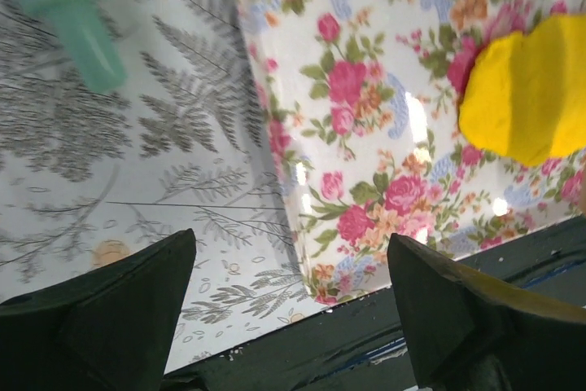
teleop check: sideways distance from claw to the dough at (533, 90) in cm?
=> right 15.9 centimetres
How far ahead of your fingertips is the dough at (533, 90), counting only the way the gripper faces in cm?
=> 11.9 centimetres
